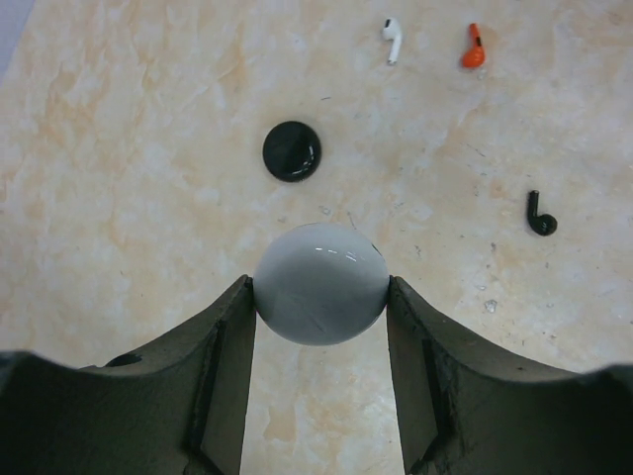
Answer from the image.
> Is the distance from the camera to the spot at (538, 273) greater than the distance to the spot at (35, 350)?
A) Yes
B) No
B
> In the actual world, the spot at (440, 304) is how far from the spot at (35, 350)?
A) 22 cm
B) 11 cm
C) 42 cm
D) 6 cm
C
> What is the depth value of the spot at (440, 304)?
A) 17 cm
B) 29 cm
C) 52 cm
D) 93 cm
B
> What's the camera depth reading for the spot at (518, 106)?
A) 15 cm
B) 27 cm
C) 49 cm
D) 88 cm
B
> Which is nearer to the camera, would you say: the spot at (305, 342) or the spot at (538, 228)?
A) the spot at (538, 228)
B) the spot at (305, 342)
B
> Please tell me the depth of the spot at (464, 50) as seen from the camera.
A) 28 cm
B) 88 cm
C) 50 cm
A
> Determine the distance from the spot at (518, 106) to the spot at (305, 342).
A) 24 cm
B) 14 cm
A
